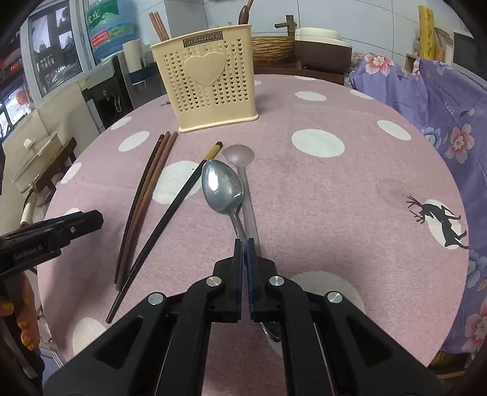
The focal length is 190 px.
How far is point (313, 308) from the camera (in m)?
0.07
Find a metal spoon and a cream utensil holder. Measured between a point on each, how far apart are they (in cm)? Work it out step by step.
Metal spoon: at (220, 182), depth ≈ 16.0 cm
Cream utensil holder: at (205, 68), depth ≈ 21.0 cm
Difference across the image ≈ 16.8 cm
Depth difference = 21.0 − 16.0 = 5.0 cm
Total distance = √(difference across the image² + depth difference²) = √(16.8² + 5.0²) = 17.5 cm
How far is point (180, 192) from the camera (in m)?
0.18
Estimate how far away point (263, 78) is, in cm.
49.3
